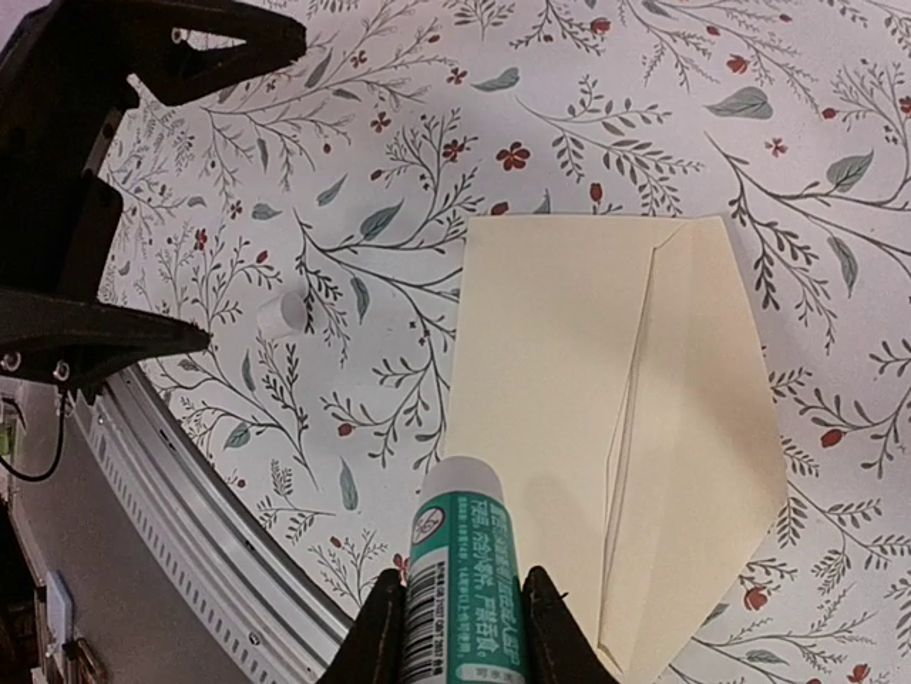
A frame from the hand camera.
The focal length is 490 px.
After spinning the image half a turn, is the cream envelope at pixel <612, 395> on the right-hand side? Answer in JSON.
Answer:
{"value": "no"}
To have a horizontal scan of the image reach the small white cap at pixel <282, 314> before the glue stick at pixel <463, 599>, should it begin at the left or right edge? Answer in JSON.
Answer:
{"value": "left"}
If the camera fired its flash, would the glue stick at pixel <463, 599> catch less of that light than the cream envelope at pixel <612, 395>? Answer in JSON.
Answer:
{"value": "no"}
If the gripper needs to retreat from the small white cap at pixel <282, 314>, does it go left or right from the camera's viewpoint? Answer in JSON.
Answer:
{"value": "right"}
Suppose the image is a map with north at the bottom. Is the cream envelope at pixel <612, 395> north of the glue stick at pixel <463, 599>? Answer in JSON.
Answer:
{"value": "no"}
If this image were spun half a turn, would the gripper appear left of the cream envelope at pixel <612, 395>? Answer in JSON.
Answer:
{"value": "no"}
